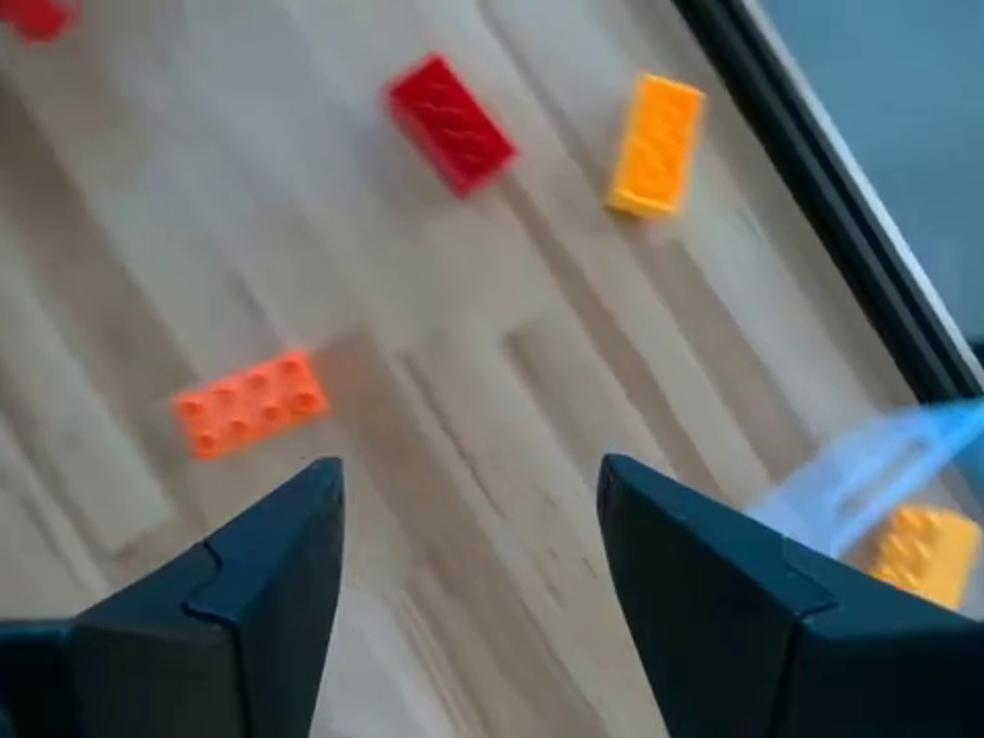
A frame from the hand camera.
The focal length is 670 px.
Starting a slow upward pan at the bottom of the picture, which would a viewer see before the other: the orange block seen at (269, 398) or the yellow-orange block seen at (661, 134)?
A. the yellow-orange block B. the orange block

B. the orange block

To make the orange block seen at (269, 398) bump the red block seen at (437, 113) by a sideways shove, should the shove go rightward or leftward, as the camera sees it?
A. leftward B. rightward

B. rightward

If this image were mirrored top-to-bottom, would the yellow-orange block seen at (661, 134) then be to the right or left of the red block seen at (437, 113)?
A. right B. left

A. right

Which side edge of the image is the orange block seen at (269, 398) close to, left or right?
A. right B. left

B. left

